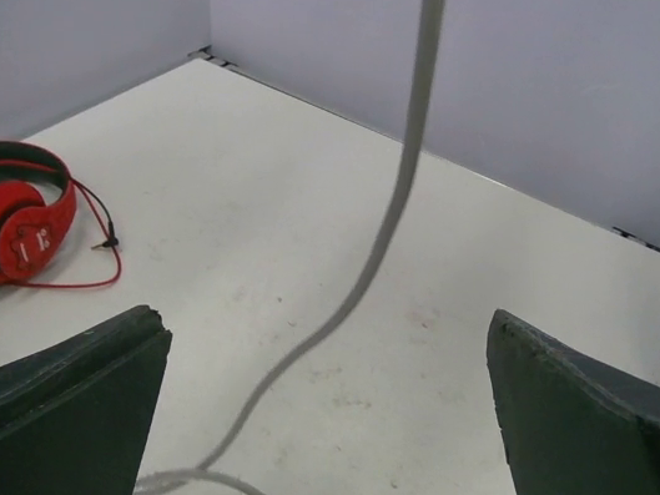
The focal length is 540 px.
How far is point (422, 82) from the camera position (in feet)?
2.24

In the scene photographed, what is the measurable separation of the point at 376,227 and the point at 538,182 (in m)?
0.26

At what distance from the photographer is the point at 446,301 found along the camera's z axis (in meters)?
0.51

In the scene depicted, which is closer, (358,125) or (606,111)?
(606,111)

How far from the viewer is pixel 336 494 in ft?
1.19

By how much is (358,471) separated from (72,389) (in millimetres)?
313

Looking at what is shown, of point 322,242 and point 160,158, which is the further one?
point 160,158

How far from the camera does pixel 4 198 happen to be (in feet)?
1.37

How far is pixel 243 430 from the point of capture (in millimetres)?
389

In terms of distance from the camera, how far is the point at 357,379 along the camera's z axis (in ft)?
1.42

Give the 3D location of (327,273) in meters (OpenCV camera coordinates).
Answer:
(-0.002, 0.025, 0.513)

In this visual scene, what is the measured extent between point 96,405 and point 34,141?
587 millimetres

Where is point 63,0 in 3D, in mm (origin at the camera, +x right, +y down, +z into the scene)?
(-299, -277, 610)

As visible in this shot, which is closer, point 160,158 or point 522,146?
point 160,158

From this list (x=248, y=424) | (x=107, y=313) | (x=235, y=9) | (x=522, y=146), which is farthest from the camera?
(x=235, y=9)

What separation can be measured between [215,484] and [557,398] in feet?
1.04

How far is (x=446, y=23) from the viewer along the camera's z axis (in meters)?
0.65

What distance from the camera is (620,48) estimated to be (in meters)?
0.57

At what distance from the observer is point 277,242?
0.54m

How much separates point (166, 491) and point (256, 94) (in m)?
0.54

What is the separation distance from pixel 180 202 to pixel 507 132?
41.0 centimetres

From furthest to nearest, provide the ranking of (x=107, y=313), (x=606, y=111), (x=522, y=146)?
1. (x=522, y=146)
2. (x=606, y=111)
3. (x=107, y=313)

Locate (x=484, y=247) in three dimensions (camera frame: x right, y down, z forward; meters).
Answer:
(0.164, 0.000, 0.569)
